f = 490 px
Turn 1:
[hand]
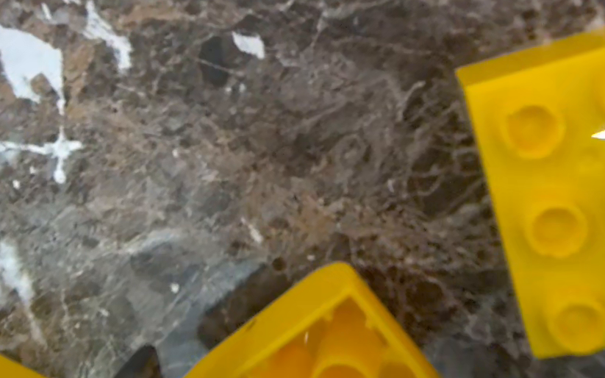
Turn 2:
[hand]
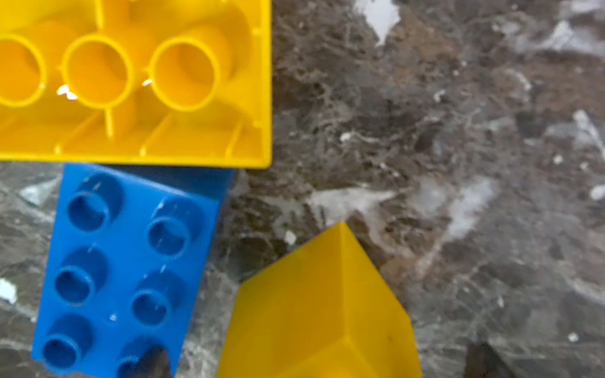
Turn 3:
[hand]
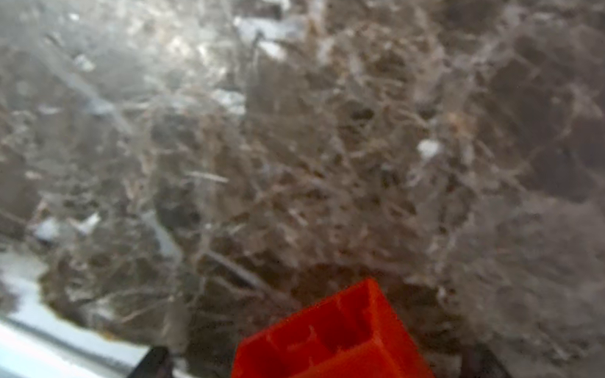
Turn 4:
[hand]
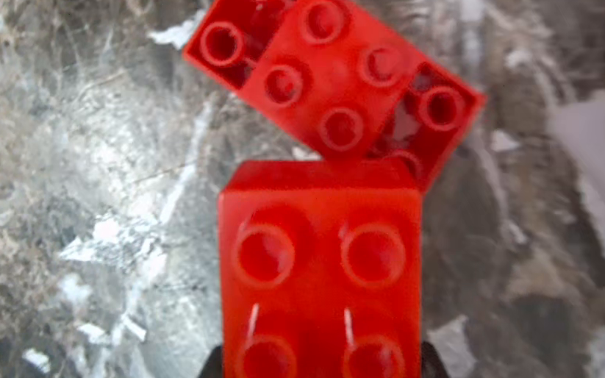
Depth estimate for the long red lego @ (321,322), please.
3.1 in

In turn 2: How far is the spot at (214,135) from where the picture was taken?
3.8 in

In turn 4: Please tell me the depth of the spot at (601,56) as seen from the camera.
4.9 in

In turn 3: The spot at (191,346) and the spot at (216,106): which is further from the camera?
the spot at (191,346)

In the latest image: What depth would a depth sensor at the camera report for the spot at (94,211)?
5.5 in

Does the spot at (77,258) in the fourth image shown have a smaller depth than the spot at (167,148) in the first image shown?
no

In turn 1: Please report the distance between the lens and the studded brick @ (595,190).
3.3 in

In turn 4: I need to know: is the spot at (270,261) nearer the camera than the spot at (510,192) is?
yes

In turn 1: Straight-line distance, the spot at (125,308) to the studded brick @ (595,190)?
4.3 in

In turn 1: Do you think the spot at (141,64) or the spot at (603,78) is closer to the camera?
the spot at (603,78)

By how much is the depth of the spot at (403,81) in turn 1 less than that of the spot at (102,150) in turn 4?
1.4 in

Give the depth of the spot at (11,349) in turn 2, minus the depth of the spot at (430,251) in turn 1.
1.3 in

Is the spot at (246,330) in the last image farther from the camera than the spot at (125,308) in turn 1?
no

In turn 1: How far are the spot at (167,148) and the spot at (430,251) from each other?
2.5 in

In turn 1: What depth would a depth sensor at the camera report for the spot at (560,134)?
3.1 in

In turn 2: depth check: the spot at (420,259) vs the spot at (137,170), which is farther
the spot at (420,259)

